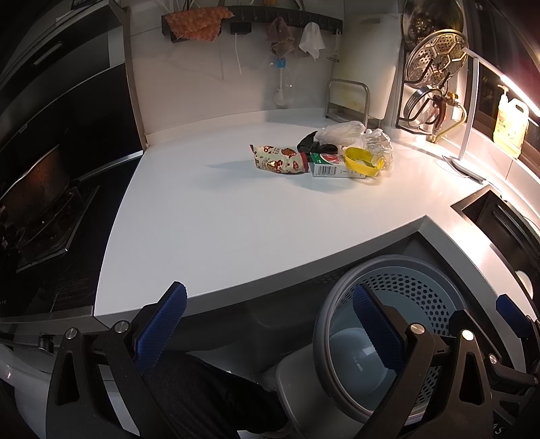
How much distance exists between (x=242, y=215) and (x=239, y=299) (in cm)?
11.4

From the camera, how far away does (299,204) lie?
0.967 feet

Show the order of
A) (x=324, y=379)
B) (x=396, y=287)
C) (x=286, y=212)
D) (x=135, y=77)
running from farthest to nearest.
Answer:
(x=135, y=77)
(x=396, y=287)
(x=286, y=212)
(x=324, y=379)

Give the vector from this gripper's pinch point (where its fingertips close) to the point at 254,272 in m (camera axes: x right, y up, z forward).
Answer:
(-0.016, -0.012, 0.079)

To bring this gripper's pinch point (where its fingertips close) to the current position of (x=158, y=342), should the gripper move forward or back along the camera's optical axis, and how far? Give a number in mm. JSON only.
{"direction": "back", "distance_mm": 59}

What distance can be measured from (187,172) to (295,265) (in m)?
0.295

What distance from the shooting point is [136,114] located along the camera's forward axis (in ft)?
1.481

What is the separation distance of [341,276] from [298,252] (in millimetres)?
105

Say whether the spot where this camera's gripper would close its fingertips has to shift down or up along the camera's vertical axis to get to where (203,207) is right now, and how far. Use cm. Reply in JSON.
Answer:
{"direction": "up", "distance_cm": 6.3}

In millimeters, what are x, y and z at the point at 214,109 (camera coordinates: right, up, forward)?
(-185, 383, 588)

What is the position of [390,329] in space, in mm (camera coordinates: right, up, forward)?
(51, -43, 68)

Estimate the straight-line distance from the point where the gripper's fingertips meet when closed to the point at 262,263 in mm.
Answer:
88

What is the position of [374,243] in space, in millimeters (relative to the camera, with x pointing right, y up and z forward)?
(139, -23, 251)

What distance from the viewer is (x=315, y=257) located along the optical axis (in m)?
0.223

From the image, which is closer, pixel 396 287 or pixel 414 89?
pixel 396 287

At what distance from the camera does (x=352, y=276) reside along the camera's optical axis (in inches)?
10.99

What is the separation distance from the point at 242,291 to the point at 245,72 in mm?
660

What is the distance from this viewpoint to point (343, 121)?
0.637 m

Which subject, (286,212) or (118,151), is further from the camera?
(118,151)

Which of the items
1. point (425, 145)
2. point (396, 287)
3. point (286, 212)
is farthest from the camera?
point (425, 145)

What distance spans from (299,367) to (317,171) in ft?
1.429

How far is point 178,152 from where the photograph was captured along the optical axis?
1.579 ft

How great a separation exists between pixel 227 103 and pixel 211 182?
41.3cm

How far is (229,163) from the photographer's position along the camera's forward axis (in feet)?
1.316

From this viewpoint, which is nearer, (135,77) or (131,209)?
(131,209)

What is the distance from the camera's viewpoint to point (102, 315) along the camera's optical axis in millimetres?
158

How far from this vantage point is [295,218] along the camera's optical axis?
0.892 ft
